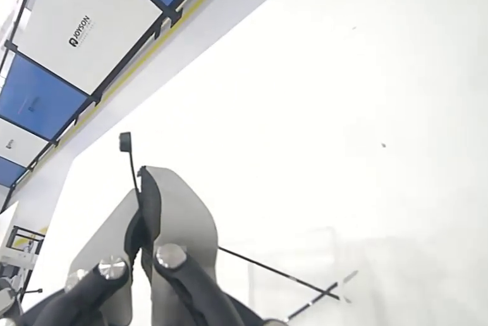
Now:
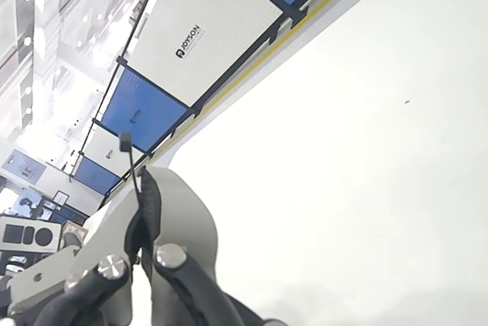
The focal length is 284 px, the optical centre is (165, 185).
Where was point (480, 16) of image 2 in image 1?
[211, 123]
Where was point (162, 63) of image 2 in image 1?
[56, 51]
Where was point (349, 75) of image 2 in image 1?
[169, 134]
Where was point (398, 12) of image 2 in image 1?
[191, 100]
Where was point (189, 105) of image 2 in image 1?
[89, 93]
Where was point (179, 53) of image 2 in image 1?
[72, 42]
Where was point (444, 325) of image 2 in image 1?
hidden
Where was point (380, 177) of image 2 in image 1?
hidden
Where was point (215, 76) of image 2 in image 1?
[113, 64]
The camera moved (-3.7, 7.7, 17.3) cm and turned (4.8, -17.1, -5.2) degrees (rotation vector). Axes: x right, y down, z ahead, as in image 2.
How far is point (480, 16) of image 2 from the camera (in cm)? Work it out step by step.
Same point in image 1: (211, 123)
Lens distortion: small
Without the rotation = (211, 123) rotated by (-4.8, 17.1, 5.2) degrees = (309, 151)
Shift in x = 309 - 480 = -171 px
Pixels from centre = 309 - 165 = 144 px
Depth = (focal length * move right - pixels from centre * move ahead) / shift = (284 * (-3.7) - 144 * 17.3) / (-171) = (-1050.8 - 2491.2) / (-171) = -3542 / (-171) = 20.7 cm
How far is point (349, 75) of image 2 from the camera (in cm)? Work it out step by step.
Same point in image 1: (169, 134)
Lens distortion: small
Without the rotation = (169, 134) rotated by (-4.8, 17.1, 5.2) degrees = (260, 161)
Shift in x = 260 - 349 = -89 px
Pixels from centre = 260 - 165 = 95 px
Depth = (focal length * move right - pixels from centre * move ahead) / shift = (284 * (-3.7) - 95 * 17.3) / (-89) = (-1050.8 - 1643.5) / (-89) = -2694.3 / (-89) = 30.3 cm
